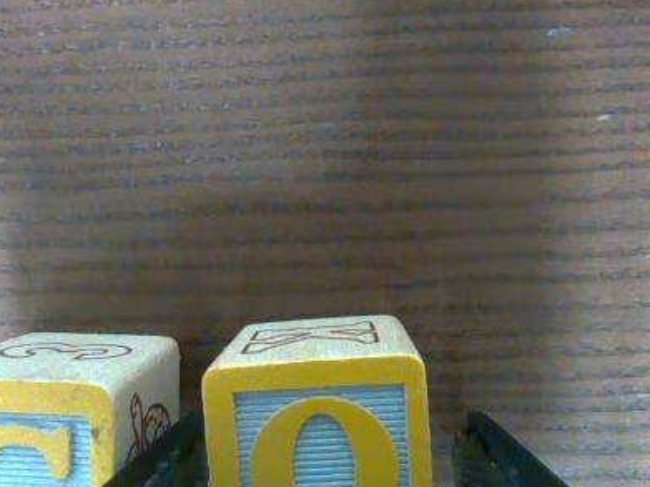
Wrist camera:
Please verify whether the lens is less than 0.1 metres from the spot at pixel [122, 363]. Answer in JSON. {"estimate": true}
What's the camera's distance to the spot at pixel [554, 183]? [m] Answer in JSON. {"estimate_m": 0.097}
How far does the spot at pixel [418, 165] lie from the point of view of this shot? [m] Answer in JSON. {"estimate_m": 0.098}
Is the spot at pixel [303, 172] more distant from the camera than 0.13 metres? Answer in JSON. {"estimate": false}
